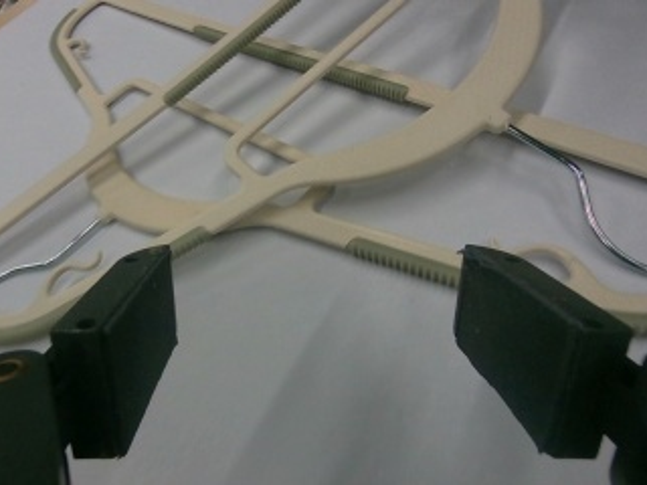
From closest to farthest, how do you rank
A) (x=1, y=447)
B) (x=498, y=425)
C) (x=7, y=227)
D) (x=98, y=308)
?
1. (x=1, y=447)
2. (x=98, y=308)
3. (x=498, y=425)
4. (x=7, y=227)

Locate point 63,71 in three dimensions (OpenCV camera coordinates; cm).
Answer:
(-17.3, -11.4, 27.6)

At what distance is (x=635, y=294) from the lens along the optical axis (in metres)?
0.139

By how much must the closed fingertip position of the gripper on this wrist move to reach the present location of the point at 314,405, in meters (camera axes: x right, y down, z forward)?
(-0.002, 0.043, 0.022)

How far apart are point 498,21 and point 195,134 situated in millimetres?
155

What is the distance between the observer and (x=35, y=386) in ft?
0.189

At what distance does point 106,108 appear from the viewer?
24.4 cm

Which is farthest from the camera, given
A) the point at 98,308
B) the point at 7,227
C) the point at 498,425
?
the point at 7,227

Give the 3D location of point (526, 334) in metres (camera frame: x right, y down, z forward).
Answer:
(0.035, 0.016, 0.081)

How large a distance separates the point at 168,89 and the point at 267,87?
57 mm

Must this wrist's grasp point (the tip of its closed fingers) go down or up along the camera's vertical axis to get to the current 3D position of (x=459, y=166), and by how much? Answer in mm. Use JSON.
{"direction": "up", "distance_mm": 38}

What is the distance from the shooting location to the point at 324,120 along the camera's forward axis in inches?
8.18

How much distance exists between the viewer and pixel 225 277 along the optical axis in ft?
0.550

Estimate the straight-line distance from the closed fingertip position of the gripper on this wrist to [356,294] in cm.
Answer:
4.4

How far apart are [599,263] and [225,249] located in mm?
130

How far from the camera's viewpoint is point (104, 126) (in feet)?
0.767

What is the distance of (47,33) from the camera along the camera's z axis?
1.035 feet

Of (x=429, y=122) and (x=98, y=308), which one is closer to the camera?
(x=98, y=308)

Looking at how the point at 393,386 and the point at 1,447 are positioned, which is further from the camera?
the point at 393,386

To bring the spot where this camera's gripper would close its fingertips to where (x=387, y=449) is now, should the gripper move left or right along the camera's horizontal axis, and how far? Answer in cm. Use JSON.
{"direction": "right", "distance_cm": 1.9}

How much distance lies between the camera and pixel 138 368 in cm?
7.6

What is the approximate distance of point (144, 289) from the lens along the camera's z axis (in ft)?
0.266

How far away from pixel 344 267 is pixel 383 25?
0.499 feet

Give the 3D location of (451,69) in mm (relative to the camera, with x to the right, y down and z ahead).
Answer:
(60, -81, 212)

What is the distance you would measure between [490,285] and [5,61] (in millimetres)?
373

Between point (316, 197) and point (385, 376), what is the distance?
7.7 centimetres
